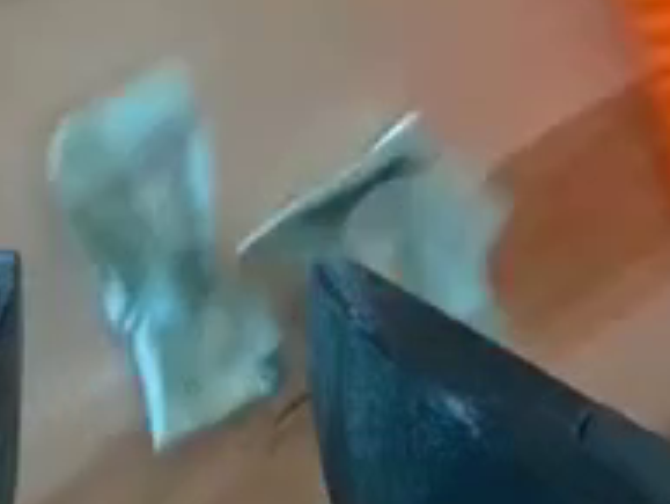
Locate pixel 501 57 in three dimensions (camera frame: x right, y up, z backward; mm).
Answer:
(32, 39, -232)

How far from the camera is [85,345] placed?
0.616 ft

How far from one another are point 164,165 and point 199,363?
37 mm

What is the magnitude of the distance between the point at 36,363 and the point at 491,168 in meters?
0.100

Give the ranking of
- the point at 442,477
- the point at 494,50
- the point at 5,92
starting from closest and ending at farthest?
the point at 442,477, the point at 5,92, the point at 494,50

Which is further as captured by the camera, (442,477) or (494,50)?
(494,50)

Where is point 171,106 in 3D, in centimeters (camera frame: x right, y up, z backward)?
(-2.7, 2.4, -18.5)

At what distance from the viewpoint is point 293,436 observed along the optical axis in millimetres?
214

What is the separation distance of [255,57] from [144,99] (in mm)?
26

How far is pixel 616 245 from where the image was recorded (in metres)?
0.255

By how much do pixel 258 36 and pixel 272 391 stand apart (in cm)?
6.4

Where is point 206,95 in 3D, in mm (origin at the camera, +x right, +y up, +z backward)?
(-22, 27, -195)

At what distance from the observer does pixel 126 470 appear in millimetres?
195

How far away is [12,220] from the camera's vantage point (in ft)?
0.581

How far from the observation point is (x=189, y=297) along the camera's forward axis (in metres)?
0.198

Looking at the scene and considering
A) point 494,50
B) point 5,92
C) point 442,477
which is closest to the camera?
point 442,477

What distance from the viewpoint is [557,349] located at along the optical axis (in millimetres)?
249

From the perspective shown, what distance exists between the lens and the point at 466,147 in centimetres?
22.9

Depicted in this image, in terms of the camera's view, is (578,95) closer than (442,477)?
No

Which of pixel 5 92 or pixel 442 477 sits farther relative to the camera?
pixel 5 92

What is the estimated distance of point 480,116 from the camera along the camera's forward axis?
230 millimetres

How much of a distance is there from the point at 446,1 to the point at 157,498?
107 millimetres
